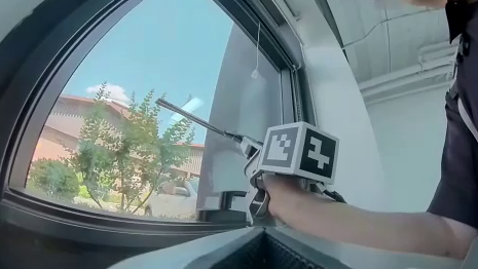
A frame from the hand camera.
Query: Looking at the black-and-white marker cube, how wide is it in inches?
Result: 2.4
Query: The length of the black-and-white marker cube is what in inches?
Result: 3.9
